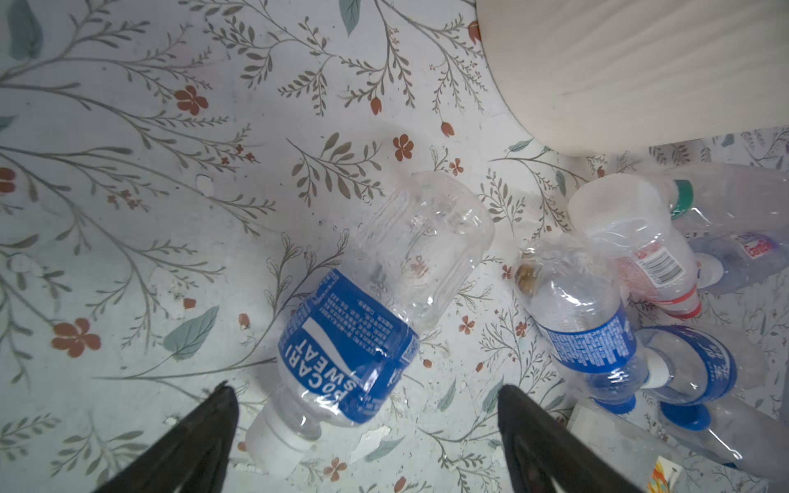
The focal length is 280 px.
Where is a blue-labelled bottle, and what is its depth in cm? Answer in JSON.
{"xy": [349, 341], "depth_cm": 12.3}
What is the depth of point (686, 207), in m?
0.240
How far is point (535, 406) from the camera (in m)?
0.080
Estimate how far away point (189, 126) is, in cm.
15.0
